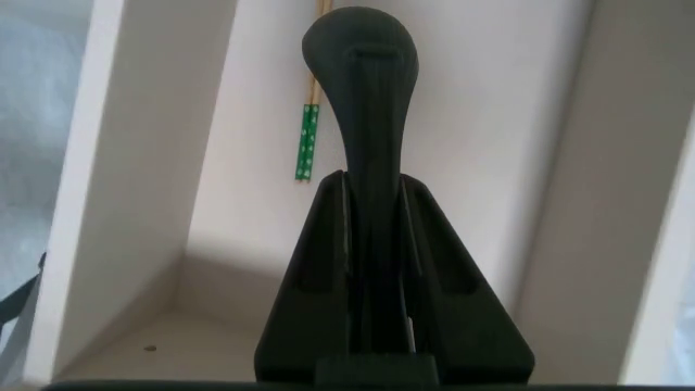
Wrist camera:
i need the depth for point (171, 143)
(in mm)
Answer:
285 millimetres.
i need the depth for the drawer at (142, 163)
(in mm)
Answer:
255 millimetres.
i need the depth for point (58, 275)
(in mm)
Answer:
213 millimetres.
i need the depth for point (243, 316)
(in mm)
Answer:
365 millimetres.
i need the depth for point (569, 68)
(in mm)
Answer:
329 millimetres.
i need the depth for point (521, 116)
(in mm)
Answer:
341 millimetres.
